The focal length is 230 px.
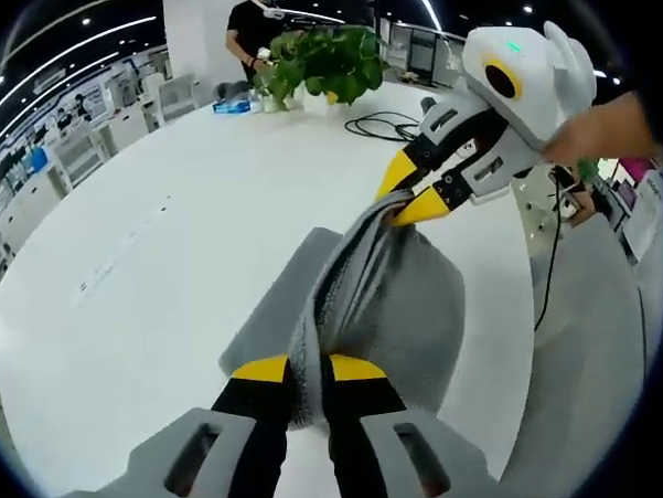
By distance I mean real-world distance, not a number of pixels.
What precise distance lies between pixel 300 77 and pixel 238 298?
55.8cm

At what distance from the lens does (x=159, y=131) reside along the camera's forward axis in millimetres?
624

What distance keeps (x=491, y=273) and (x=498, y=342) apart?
104mm

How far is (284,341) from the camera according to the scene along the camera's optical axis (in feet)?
0.642

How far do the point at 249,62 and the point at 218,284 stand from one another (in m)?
1.405

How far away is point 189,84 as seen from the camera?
175.8cm

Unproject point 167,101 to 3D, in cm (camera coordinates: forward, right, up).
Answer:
(163.0, -170.0, 157.4)

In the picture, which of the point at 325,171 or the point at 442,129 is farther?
the point at 325,171

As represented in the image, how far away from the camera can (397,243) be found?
0.564 ft

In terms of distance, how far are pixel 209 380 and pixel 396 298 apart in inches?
7.08

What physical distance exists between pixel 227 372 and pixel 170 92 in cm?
279.2

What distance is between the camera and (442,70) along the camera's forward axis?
14.395ft

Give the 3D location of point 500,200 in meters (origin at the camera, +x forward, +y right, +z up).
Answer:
(0.400, 0.366, 0.104)

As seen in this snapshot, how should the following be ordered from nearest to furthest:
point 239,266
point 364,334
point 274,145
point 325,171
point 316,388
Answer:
point 316,388 < point 364,334 < point 239,266 < point 325,171 < point 274,145

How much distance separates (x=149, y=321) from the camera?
19.7 cm

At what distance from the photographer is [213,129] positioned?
1.869 feet

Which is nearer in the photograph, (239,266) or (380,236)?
(380,236)

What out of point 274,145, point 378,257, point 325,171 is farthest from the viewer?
point 274,145

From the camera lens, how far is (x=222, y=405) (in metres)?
0.059

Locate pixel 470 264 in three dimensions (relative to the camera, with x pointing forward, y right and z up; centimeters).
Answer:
(28.1, 19.1, -2.1)

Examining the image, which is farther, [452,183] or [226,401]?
[452,183]

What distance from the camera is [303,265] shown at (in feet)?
0.834

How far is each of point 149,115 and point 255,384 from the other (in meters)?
2.853
